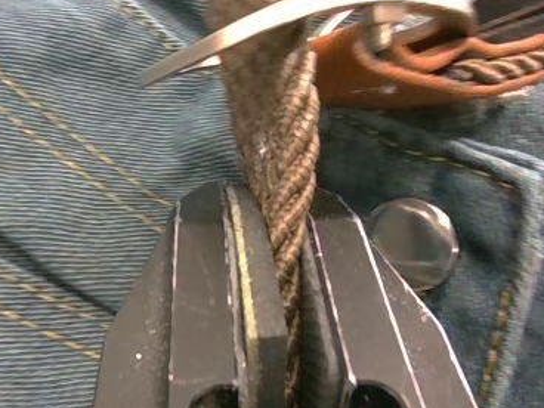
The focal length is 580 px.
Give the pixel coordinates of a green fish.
can't see any green fish

Where in the image do you see the braided belt, and how far from the camera (in metres)?
x=266, y=107, 0.07 m

Can you tell if the surface at x=48, y=247 is more than 0.08 m away from the camera? (Y/N)
Y

The surface at x=482, y=367 is how far from the camera? No need to be exact.
0.10 m

